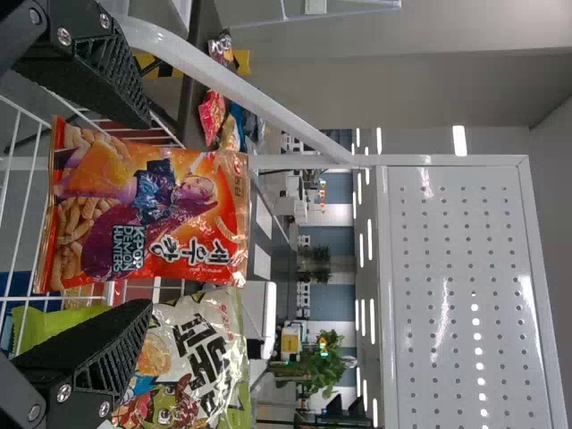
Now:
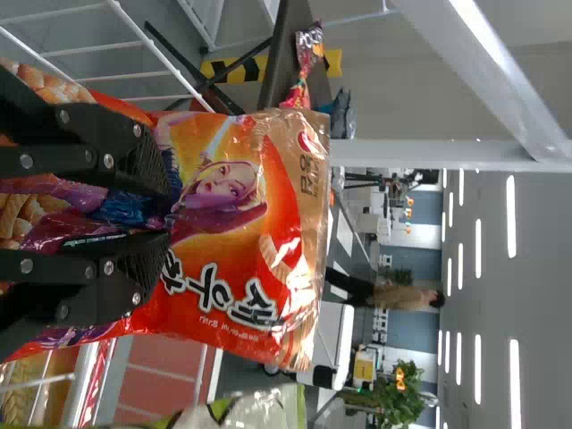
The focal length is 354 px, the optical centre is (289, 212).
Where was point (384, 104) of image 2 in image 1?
[290, 98]
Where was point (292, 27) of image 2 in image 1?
[204, 34]
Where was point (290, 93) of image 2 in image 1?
[207, 96]
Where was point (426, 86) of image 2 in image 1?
[324, 84]
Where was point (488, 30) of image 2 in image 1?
[299, 121]
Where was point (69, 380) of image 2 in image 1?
[102, 299]
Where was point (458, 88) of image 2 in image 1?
[350, 87]
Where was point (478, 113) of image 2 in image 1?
[368, 107]
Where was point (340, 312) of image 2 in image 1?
[264, 289]
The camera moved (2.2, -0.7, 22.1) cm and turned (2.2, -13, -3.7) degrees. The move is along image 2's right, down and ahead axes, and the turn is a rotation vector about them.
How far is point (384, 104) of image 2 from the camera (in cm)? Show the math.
Same point in image 1: (290, 98)
Lens distortion: small
With the camera's turn undone = (290, 98) rotated by (-2.2, 13, 3.7) degrees = (378, 113)
Parallax in y = 113 − 104 = 9 px, too small to triangulate
Estimated depth ≈ 197.8 cm
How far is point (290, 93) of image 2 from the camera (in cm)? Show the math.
Same point in image 1: (207, 96)
Lens distortion: small
With the camera's turn undone = (207, 96) rotated by (-2.2, 13, 3.7) degrees = (296, 111)
Parallax in y = 111 − 93 = 18 px
Pixels from centre = 111 − 212 = -101 px
Depth = (focal length × move down − pixels from centre × move ahead) / parallax = (354 × (-0.7) − (-101) × 22.1) / 18 = (-247.8 − (-2232.1)) / 18 = 1984.3 / 18 = 110.2 cm
